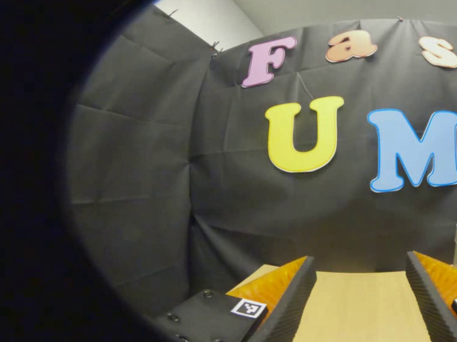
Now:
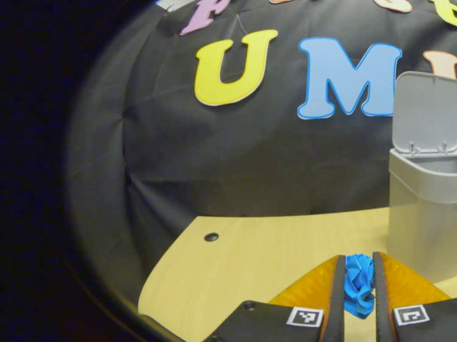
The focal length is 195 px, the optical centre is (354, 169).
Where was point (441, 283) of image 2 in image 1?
out of view
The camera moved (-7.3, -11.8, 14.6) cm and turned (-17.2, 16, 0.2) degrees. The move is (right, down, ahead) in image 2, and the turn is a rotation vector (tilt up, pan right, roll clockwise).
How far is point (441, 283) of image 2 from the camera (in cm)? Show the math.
Match in image 1: out of view, so can't triangulate
Estimated depth ≈ 39.3 cm
